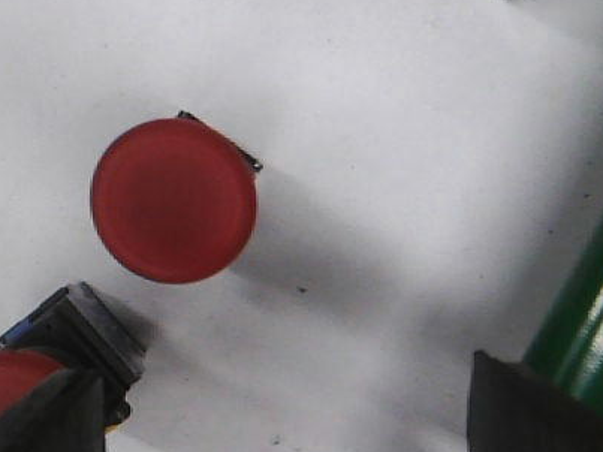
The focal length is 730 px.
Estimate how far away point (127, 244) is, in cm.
17.0
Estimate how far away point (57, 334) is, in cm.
20.8
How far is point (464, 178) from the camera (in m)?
0.247
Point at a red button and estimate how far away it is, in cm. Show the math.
Location: (172, 184)
Opposite edges: (92, 200), (256, 200)
Apparent size = 256 - 92 = 164 px
True size ≈ 3.8 cm
Distance = focal length * true size / apparent size = 730 * 3.8 / 164 = 16.9 cm
